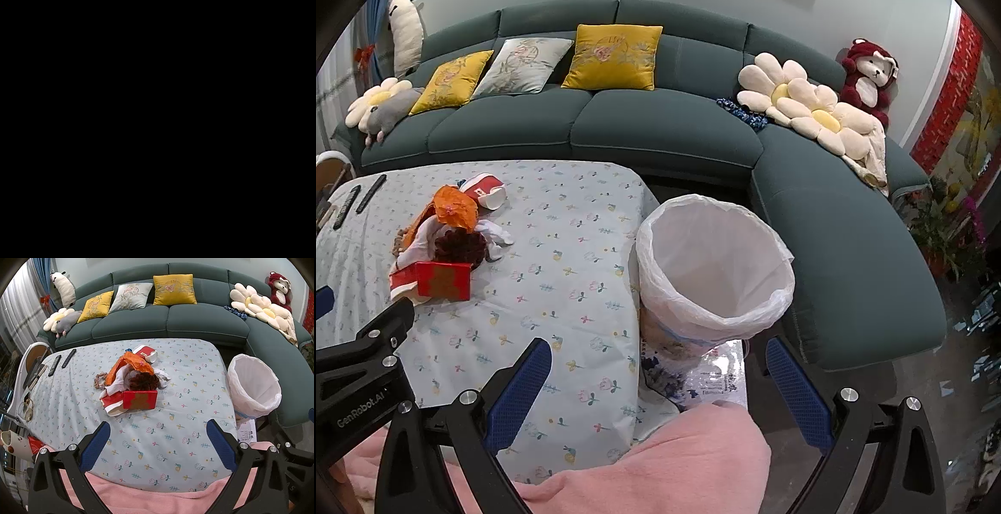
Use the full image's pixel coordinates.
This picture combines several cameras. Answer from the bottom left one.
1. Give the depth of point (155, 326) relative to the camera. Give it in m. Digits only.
0.862
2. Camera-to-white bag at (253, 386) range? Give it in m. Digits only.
0.457
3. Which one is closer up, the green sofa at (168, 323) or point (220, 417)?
point (220, 417)
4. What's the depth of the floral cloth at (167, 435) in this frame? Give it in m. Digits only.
0.296
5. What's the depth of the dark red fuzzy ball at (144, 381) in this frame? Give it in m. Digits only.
0.359
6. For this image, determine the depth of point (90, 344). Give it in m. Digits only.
1.040
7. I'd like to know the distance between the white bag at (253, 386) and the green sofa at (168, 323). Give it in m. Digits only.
0.725
